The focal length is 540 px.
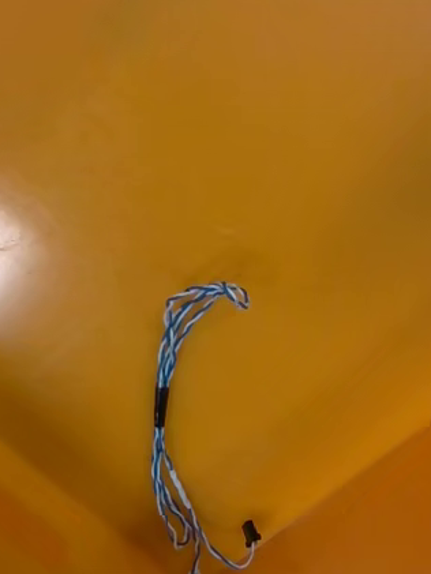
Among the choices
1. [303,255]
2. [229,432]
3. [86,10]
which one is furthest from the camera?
[229,432]

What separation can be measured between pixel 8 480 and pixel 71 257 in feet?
0.329

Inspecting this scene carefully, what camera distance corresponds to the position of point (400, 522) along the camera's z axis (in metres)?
0.205

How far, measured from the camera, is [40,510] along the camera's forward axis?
225 millimetres

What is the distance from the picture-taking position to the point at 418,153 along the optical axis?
0.200 meters

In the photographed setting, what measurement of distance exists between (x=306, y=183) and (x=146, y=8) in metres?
0.080

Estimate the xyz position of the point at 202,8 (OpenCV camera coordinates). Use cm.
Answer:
(-0.4, -9.2, 18.7)

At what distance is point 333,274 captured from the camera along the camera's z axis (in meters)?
0.213

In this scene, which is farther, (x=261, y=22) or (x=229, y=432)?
(x=229, y=432)

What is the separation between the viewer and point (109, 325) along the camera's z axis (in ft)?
0.715

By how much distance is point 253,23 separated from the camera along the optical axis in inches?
7.43

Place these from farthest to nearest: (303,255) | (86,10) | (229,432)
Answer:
1. (229,432)
2. (303,255)
3. (86,10)

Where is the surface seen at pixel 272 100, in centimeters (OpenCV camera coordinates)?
(2.0, -6.5, 19.5)

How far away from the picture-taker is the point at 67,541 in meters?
0.223

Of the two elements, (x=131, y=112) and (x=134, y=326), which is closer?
(x=131, y=112)

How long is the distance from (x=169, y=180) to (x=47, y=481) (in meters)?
0.145

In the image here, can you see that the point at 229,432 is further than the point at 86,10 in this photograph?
Yes

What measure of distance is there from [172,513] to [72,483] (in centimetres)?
4.8

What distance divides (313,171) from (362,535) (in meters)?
0.147

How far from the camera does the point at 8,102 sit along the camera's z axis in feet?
0.641

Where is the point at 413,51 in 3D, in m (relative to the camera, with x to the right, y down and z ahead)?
(0.068, -0.081, 0.191)

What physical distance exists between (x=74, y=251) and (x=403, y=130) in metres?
0.129

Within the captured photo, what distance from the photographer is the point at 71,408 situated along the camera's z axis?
229mm
